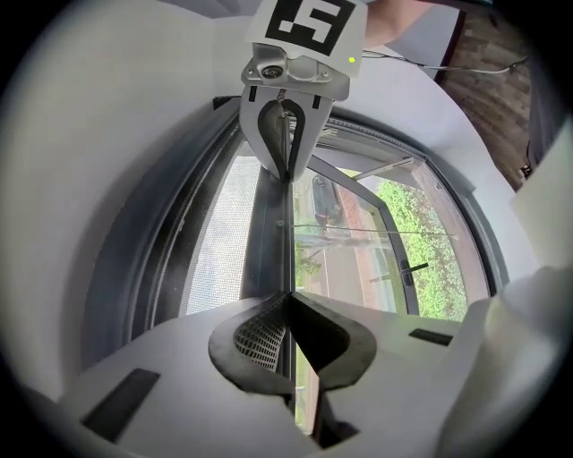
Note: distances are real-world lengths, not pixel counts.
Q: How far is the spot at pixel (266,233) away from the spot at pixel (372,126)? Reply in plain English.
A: Roughly 539 millimeters.
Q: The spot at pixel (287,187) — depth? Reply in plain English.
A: The depth is 148 millimeters.
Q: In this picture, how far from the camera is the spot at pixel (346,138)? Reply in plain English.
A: 381 millimeters or so.
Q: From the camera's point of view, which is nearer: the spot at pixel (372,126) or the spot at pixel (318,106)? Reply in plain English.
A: That's the spot at pixel (318,106).
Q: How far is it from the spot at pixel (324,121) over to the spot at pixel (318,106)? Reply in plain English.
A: Approximately 16 millimeters.
